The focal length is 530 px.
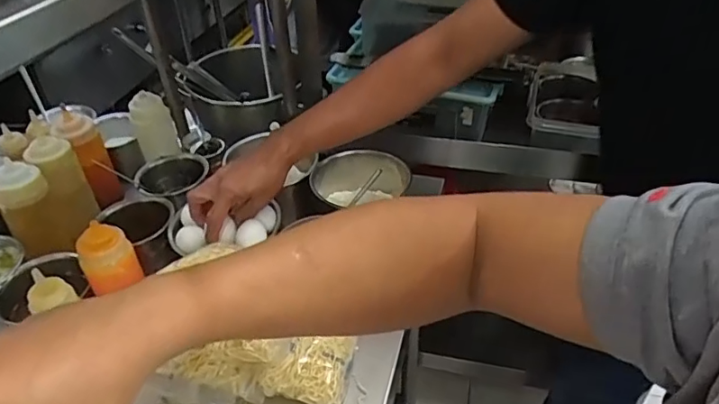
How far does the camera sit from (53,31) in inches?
54.21

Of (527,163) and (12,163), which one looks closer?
(12,163)

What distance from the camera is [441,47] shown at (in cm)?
69.7

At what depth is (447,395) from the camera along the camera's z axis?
4.925 ft

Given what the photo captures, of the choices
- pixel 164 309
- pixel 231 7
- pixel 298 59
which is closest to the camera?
pixel 164 309

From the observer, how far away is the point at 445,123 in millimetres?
967

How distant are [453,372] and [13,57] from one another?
1.47 m

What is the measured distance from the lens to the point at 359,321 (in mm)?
356

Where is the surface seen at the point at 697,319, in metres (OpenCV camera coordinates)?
(0.161, 0.056, 0.252)

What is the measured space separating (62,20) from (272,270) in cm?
135.3

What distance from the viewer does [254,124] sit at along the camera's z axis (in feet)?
3.43

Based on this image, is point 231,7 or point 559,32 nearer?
point 559,32

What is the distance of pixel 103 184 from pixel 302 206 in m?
0.37

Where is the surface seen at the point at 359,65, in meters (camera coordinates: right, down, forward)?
(-0.001, -0.259, 1.006)

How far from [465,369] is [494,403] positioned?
0.14m

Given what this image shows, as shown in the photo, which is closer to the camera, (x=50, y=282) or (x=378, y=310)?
(x=378, y=310)

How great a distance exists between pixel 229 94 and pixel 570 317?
0.96 meters

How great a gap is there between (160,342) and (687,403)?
27.0cm

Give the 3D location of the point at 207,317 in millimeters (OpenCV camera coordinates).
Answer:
(-84, 64, 295)

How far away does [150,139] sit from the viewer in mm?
939

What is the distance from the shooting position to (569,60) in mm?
1217

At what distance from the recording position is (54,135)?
85.1cm

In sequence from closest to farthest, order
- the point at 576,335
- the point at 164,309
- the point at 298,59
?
the point at 164,309 < the point at 576,335 < the point at 298,59
